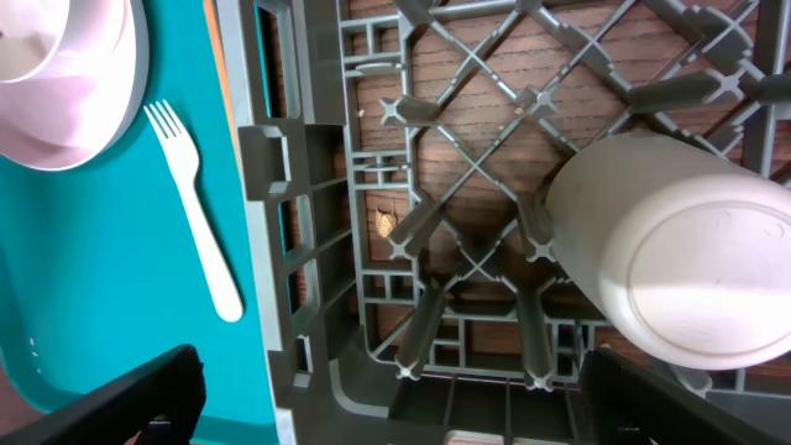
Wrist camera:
Moving forward 30 centimetres along where it's aimed, does the hand stay short of the white fork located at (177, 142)? -> no
In the gripper's frame, what is the left/right and up/down move toward the white fork in cm? Round it. Say it as you would aloud. -> fifteen centimetres to the left / one centimetre up
Left or right of the gripper: the white plate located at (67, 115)? -> left
